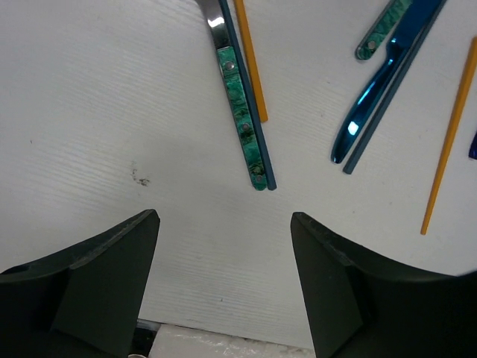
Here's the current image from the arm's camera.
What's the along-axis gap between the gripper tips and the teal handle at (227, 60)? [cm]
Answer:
11.5 cm forward.
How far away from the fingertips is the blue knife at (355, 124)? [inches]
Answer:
roughly 6.2 in
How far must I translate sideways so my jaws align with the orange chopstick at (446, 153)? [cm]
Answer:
About 20.3 cm to the right.
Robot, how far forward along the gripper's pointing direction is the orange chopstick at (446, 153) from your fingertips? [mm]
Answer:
114 mm or so.
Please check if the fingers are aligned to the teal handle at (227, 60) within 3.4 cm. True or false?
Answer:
true
